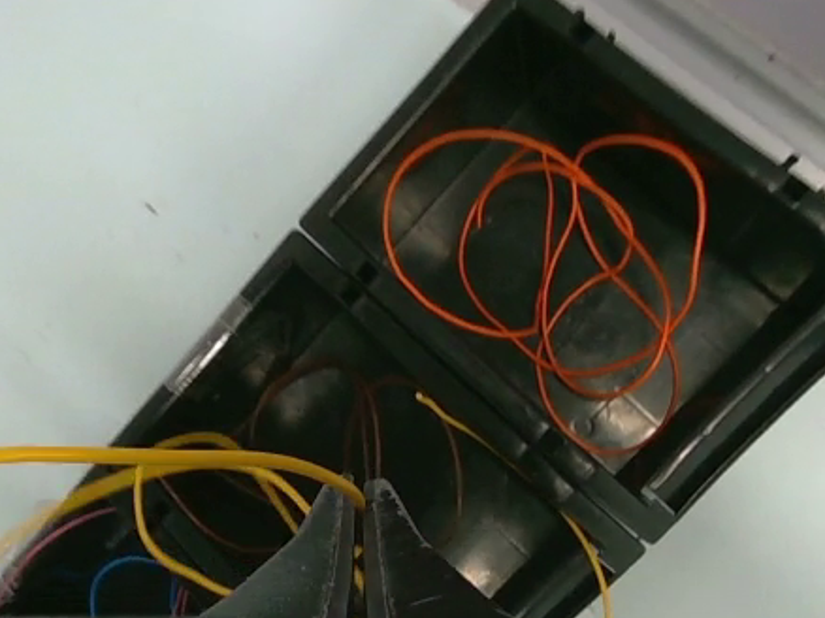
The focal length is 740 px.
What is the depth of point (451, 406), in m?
0.260
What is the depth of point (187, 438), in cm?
31.1
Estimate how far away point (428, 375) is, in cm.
26.3
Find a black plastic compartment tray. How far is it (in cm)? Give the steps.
Position in the image: (786, 304)
Edge pixels: (428, 73), (773, 418)
Apparent size = √((773 − 428)² + (418 − 73)²) = 488 px
Actual size ≈ 18.1 cm
Distance = focal length × actual size / apparent size = 740 × 18.1 / 488 = 27.4 cm
